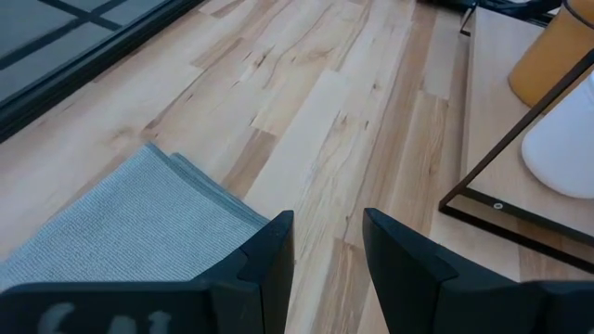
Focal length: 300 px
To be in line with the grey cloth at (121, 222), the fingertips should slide 15 cm left.
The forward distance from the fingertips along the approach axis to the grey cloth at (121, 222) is 11 cm.
